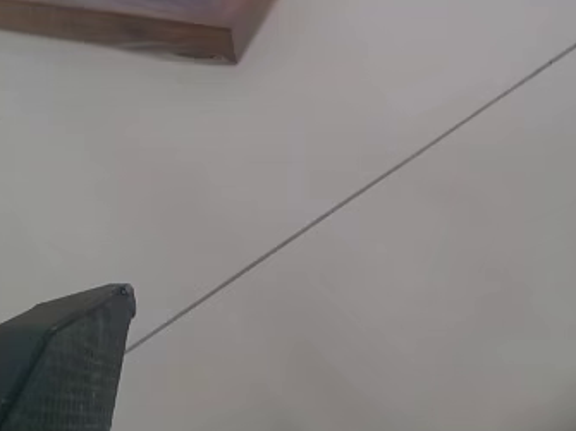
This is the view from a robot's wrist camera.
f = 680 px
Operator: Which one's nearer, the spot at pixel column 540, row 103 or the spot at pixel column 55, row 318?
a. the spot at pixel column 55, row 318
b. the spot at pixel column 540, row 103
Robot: a.
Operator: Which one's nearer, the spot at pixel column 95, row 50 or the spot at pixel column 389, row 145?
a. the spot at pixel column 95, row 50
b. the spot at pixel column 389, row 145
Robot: b.
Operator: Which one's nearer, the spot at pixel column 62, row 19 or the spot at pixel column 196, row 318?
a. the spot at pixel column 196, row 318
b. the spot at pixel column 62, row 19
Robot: a.
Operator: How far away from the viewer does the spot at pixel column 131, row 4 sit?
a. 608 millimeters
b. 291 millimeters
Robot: b.
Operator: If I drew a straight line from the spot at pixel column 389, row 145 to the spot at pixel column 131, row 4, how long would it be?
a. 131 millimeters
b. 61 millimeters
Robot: a.
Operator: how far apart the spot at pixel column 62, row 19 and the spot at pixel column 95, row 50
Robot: 20 millimeters.
